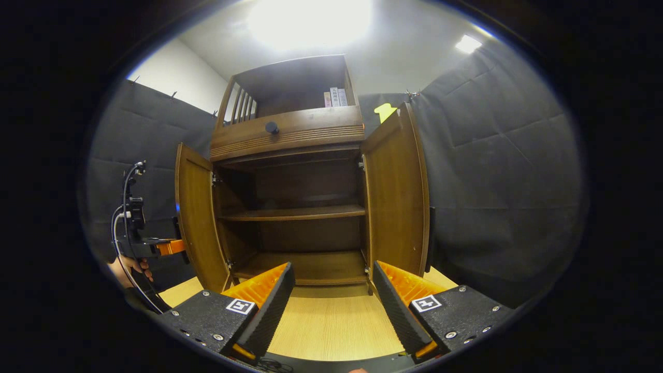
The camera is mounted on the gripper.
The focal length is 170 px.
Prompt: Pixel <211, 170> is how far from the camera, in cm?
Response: Measured from the camera, pixel <211, 170> is 48.0cm away.

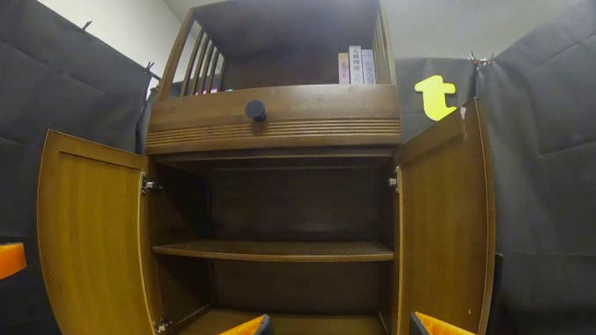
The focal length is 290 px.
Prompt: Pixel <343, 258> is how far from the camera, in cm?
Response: Measured from the camera, pixel <343, 258> is 51.4cm away.

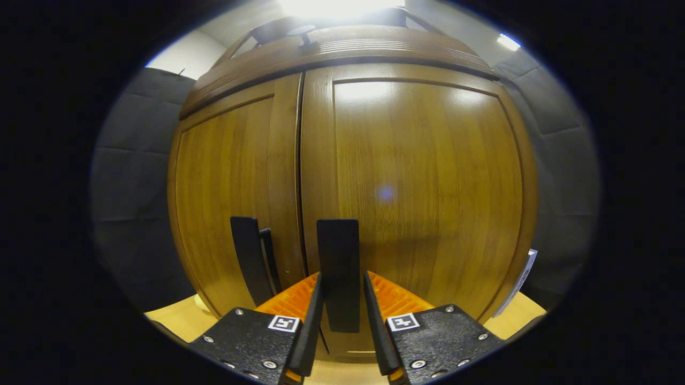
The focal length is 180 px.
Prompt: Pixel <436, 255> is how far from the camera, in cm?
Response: Measured from the camera, pixel <436, 255> is 13.9cm away.

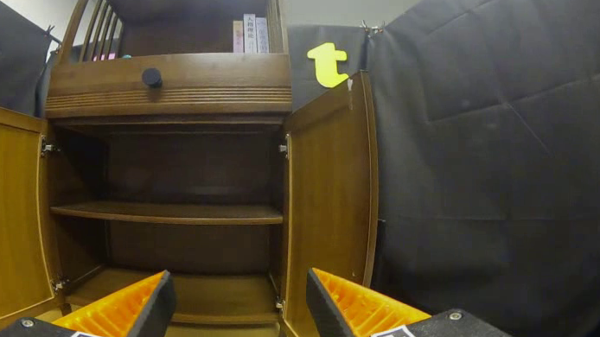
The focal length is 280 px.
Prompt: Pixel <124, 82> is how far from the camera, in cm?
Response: Measured from the camera, pixel <124, 82> is 46.5cm away.

